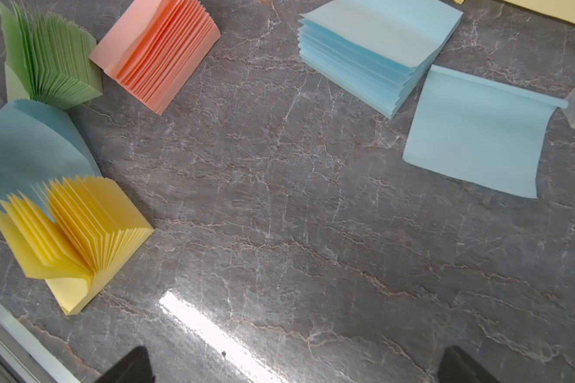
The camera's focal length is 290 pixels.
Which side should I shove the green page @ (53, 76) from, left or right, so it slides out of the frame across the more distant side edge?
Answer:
left
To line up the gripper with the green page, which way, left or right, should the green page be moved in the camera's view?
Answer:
right
